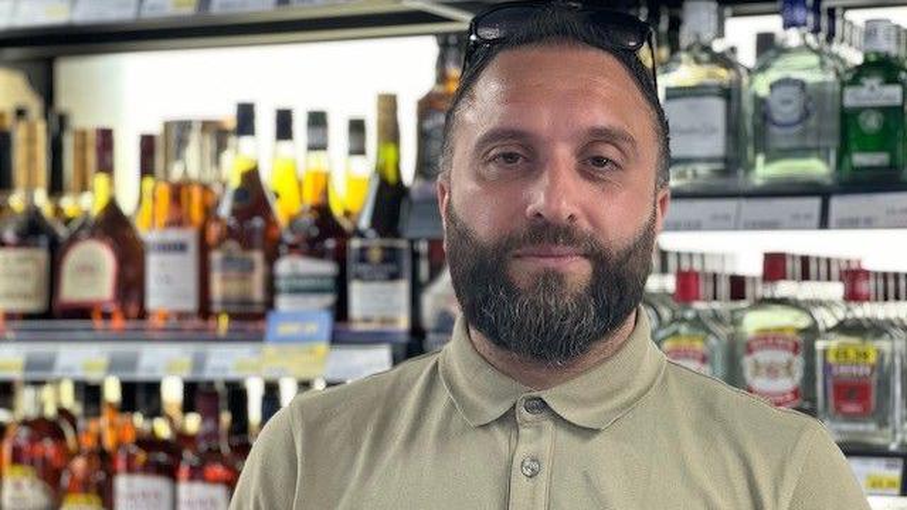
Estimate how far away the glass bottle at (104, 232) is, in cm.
301.8
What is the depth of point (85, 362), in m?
2.791
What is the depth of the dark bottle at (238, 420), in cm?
287.9
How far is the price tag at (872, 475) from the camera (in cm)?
223.0
